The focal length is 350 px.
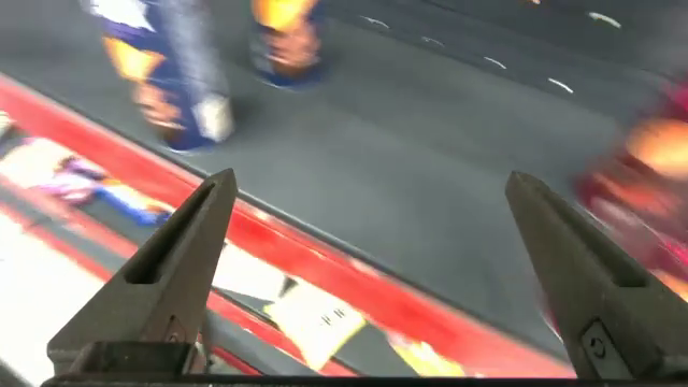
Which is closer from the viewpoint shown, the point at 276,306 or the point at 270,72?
the point at 270,72

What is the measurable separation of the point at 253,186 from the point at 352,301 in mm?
118

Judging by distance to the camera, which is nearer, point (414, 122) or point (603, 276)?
point (603, 276)

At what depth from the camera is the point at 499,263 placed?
259 millimetres

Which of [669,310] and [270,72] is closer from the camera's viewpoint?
[669,310]

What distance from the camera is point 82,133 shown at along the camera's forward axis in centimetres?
30.8

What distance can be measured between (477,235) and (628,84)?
0.26 meters

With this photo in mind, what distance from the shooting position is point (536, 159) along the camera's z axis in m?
0.33

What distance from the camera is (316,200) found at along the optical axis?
279 mm

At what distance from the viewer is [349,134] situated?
32.7 centimetres

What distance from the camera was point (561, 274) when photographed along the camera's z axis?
0.287ft

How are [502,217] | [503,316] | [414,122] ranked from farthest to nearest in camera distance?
1. [414,122]
2. [502,217]
3. [503,316]

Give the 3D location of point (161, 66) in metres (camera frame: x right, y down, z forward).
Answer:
(-0.120, -0.085, 0.232)

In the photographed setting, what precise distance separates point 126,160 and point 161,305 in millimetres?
280

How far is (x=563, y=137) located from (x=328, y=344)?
1.526 feet

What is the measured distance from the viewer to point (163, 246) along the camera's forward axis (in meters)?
0.08

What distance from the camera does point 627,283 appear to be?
0.250 feet

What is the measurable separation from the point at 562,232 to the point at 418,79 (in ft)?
1.10

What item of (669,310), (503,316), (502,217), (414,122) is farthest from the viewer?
(414,122)

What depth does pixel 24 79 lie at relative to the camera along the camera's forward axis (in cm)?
33.8

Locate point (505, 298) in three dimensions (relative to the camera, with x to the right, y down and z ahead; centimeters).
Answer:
(11.2, 7.1, 24.2)

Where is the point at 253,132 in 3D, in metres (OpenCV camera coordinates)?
(-0.081, -0.056, 0.318)

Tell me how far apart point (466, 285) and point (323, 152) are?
159mm
